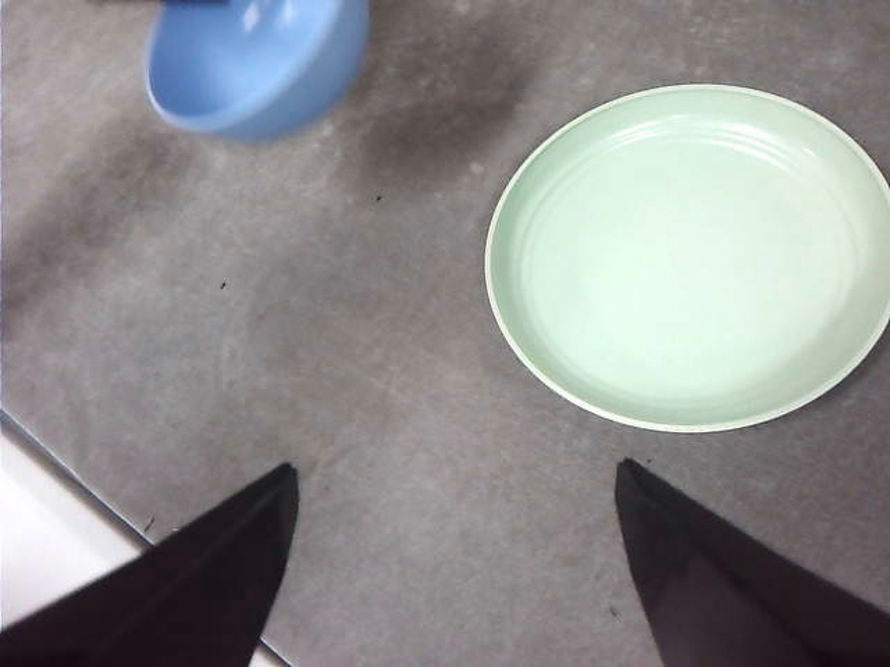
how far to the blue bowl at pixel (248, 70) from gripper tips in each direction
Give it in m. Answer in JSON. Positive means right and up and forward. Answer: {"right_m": -0.132, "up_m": 0.082, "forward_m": 0.330}
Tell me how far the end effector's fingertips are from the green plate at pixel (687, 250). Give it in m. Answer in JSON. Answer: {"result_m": 0.257}
